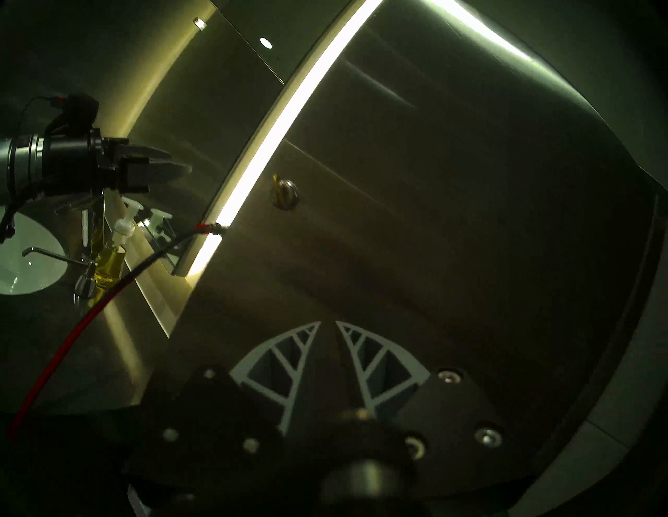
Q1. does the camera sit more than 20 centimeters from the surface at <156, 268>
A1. Yes

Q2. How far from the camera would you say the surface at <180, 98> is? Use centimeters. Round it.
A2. 73

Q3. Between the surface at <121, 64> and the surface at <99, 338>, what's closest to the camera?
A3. surface at <99, 338>

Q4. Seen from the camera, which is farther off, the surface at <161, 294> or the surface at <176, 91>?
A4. surface at <176, 91>

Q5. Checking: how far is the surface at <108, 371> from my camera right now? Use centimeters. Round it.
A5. 33

